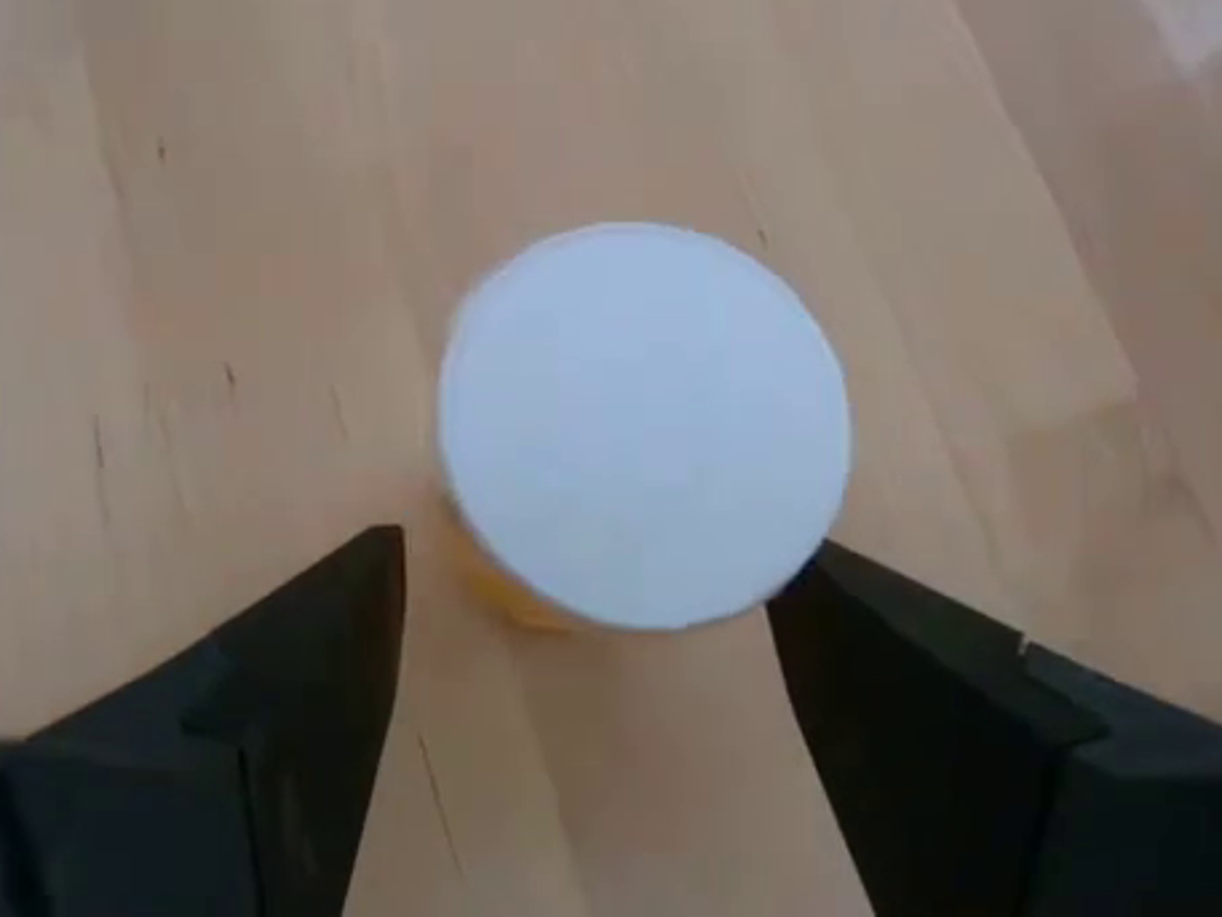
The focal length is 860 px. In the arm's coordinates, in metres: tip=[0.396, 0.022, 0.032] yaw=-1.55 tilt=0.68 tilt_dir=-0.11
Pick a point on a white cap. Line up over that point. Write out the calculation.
White cap: at (643, 405)
Going straight down, the gripper lands at: (597, 574)
Error right in the picture ≈ 0.000 m
Error up in the picture ≈ 0.013 m
Picture right, in the arm's axes = (cos(yaw), sin(yaw)) = (cos(-1.55), sin(-1.55)) = (0.021, -1.000)
Picture up, in the arm's axes = (-sin(yaw), cos(yaw)) = (1.000, 0.021)
Move = error right · picture right + error up · picture up = 0.000 · (0.021, -1.000) + 0.013 · (1.000, 0.021) = (0.013, 0.000) m
Target = tip + move = (0.396, 0.022) + (0.013, 0.000) = (0.409, 0.022) m
Distance to move = √(0.013² + 0.000²) = 0.013 m
Lined up already (within 0.02 m)? 0.013 < 0.02, so yes
